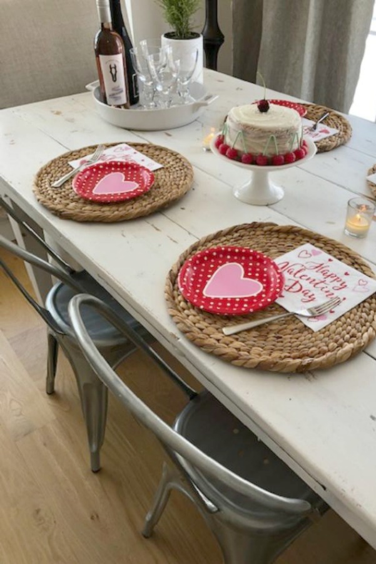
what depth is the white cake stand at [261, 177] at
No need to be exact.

157 cm.

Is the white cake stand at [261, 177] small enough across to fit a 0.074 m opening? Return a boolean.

False

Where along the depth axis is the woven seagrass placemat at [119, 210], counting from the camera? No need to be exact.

154 cm.

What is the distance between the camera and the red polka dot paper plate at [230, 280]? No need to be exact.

135 cm.

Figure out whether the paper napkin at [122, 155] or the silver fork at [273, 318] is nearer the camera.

The silver fork.

